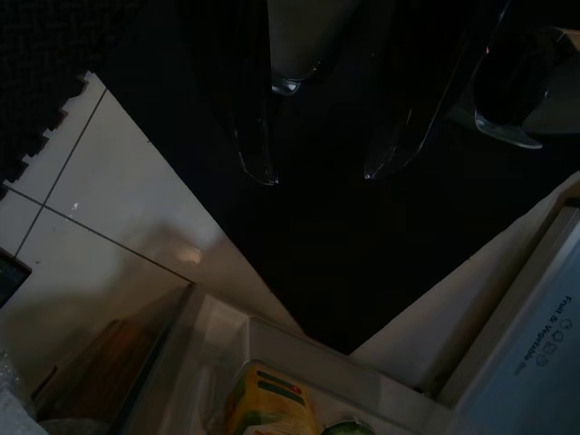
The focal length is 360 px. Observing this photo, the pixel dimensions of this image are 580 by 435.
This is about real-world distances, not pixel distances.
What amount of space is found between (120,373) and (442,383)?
597 millimetres

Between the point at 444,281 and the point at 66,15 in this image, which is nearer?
the point at 66,15

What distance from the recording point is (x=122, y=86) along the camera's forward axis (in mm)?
556

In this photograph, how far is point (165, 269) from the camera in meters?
0.61

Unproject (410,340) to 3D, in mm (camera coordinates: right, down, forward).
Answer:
(236, 229, 695)

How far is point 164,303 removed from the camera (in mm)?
617

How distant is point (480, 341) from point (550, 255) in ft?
0.66

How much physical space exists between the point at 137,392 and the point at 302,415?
0.14m

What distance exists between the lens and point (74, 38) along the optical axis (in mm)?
503

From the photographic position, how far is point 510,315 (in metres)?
0.64

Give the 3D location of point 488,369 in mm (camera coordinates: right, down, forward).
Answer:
(356, 262, 633)

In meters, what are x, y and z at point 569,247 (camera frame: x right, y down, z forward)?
(0.490, 0.042, 0.618)

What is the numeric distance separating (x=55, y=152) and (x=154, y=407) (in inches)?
18.28

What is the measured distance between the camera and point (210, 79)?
0.07 metres

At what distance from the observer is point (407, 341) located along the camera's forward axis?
69.5 cm

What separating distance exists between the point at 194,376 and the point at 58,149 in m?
0.44

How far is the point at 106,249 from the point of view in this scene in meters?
0.59

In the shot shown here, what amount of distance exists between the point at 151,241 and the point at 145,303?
109 mm

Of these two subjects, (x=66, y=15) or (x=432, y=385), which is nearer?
(x=66, y=15)

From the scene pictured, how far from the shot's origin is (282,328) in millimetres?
662

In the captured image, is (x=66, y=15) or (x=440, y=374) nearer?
(x=66, y=15)
